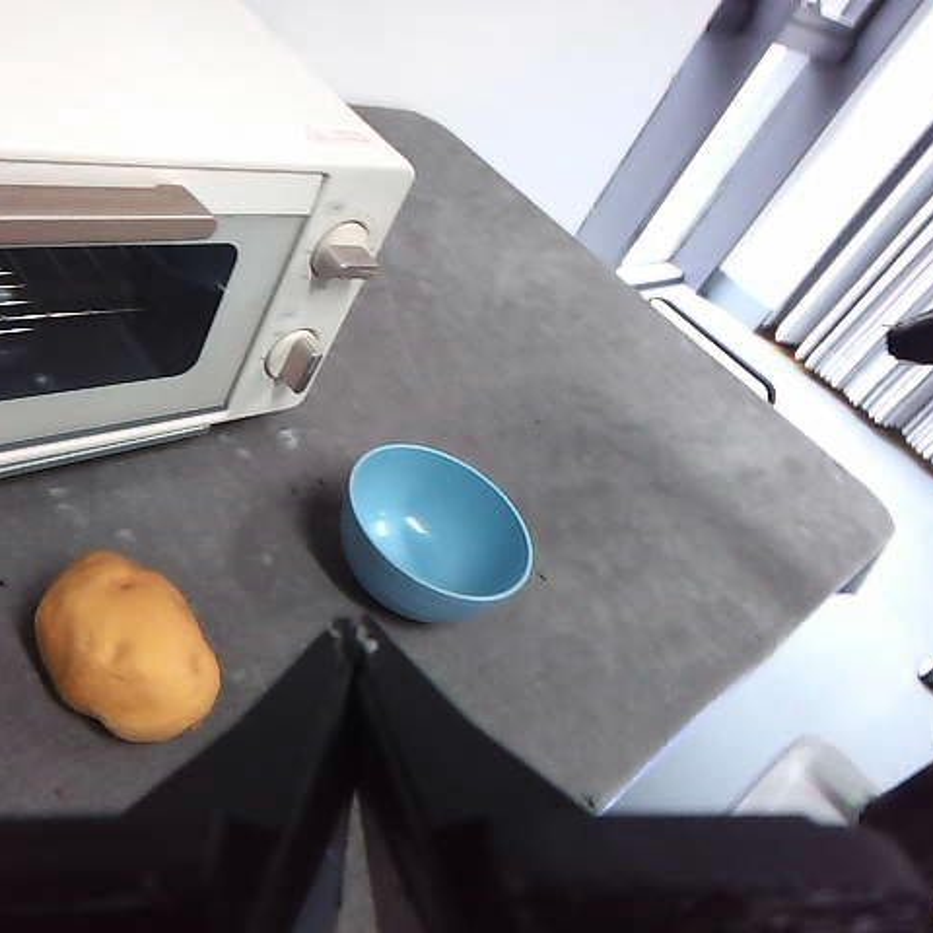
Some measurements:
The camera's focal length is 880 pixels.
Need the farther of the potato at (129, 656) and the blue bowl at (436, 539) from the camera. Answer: the blue bowl
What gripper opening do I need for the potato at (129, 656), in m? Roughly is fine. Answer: 0.06 m
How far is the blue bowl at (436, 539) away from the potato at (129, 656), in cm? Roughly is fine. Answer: 24 cm
